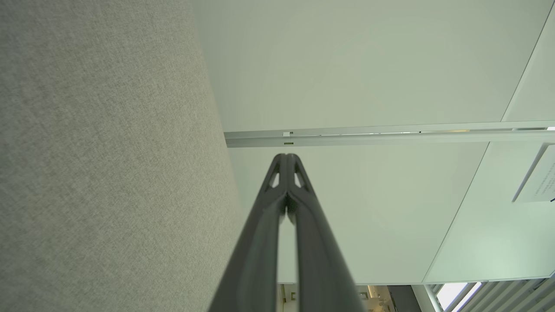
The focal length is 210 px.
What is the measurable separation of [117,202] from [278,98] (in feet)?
1.934

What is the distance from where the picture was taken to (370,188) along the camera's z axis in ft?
2.883

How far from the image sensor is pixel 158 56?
222 mm

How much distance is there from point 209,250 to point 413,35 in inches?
28.73

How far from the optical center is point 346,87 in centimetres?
66.9

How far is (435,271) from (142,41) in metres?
1.617

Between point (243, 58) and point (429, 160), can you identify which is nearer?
point (243, 58)

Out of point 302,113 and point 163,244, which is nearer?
point 163,244

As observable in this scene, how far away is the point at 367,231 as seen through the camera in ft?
3.315

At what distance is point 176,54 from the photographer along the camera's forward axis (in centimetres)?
25.4

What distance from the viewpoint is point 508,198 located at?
2.795 ft

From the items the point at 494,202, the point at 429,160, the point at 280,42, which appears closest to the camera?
the point at 280,42

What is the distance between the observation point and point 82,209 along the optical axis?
139 millimetres

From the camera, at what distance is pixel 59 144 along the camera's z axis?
12.5cm

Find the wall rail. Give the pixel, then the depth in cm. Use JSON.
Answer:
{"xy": [369, 136], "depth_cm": 75.5}

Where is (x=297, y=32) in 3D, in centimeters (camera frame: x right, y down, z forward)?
(5.7, -32.8, 59.3)

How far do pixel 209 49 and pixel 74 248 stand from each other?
620 mm

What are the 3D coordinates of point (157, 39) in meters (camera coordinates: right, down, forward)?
(-0.126, -0.115, 0.219)
